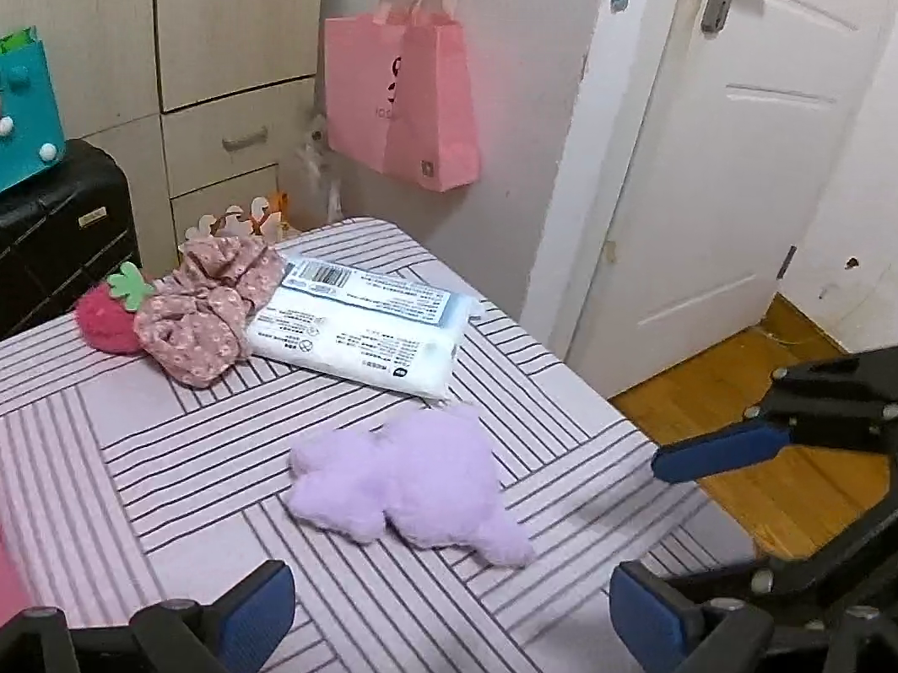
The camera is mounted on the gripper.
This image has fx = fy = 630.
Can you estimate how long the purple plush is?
0.103 m
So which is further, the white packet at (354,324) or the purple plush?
the white packet
